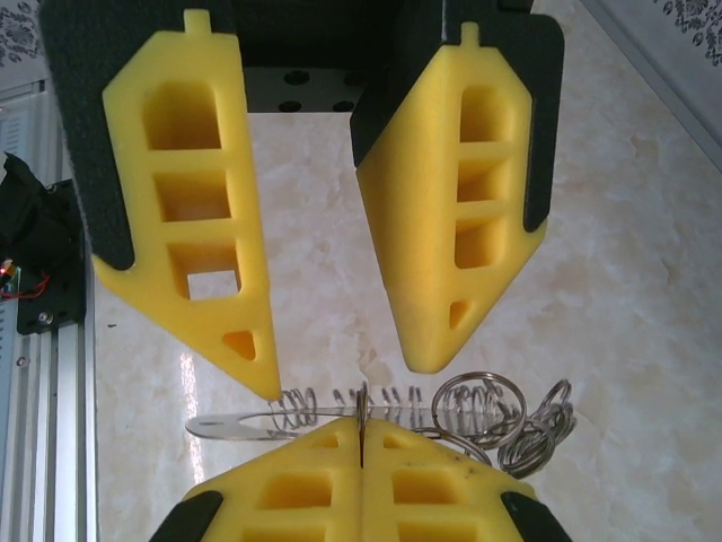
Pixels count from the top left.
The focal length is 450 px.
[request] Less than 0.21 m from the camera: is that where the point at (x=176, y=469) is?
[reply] No
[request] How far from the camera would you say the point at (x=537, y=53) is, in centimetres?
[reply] It's roughly 8.2 cm from the lens.
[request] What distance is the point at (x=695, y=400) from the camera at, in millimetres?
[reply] The point at (x=695, y=400) sits about 389 mm away.
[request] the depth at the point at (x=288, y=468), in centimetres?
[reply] Approximately 7.1 cm.
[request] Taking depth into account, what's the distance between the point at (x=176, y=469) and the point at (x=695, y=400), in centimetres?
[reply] approx 47.3 cm
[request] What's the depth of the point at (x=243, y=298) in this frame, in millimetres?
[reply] 76 mm from the camera.
